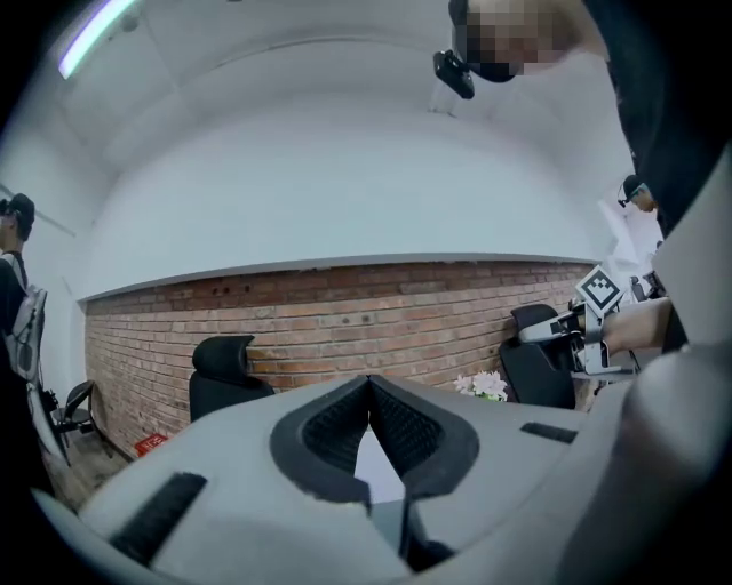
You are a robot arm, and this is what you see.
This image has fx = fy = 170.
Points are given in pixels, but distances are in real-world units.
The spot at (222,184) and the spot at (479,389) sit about 147.1 cm from each other.
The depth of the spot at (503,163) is 90.2 cm.
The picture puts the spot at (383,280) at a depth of 76.8 cm.
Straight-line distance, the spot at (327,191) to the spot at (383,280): 47.2 cm.
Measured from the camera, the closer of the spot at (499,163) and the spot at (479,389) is the spot at (479,389).
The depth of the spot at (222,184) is 67.3 cm.
